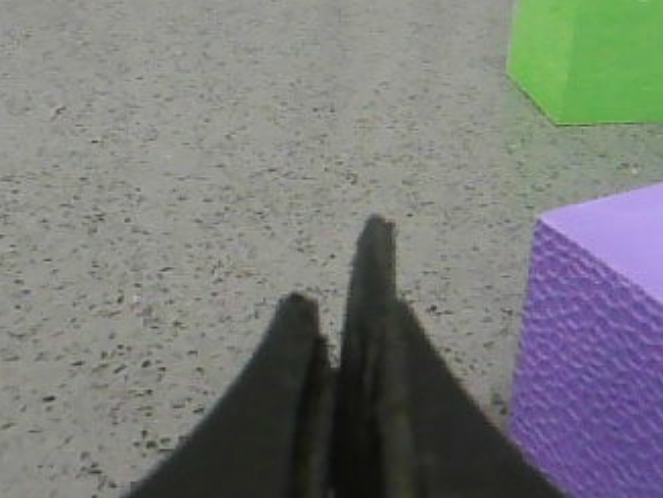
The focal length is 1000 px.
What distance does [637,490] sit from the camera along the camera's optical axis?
0.650 feet

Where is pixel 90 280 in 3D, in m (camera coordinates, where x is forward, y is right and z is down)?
(0.286, -0.068, 0.009)

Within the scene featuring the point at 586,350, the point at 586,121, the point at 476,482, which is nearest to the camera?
the point at 476,482

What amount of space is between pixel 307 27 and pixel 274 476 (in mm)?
431

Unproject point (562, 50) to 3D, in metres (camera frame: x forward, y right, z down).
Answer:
(0.389, 0.091, -0.079)

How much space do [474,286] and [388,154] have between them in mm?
90

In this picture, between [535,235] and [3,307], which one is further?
[3,307]

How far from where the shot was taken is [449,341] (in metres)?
0.268

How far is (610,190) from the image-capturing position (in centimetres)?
35.1

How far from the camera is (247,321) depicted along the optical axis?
272 mm

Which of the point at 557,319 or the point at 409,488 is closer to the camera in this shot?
the point at 409,488

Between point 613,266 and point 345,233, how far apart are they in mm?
134

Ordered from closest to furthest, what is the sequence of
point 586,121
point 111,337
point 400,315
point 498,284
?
1. point 400,315
2. point 111,337
3. point 498,284
4. point 586,121

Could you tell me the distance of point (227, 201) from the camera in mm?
330

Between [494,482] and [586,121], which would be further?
[586,121]

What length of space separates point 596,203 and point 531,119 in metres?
0.196

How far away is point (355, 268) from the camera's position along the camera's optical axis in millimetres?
130

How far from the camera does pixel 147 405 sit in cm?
24.1

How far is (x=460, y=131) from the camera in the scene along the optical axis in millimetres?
388

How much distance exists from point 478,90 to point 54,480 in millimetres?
268

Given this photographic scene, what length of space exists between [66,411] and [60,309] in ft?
0.140

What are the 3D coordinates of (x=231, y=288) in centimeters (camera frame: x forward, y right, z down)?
(28.5, -2.8, 1.1)

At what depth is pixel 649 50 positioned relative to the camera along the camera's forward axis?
0.388m
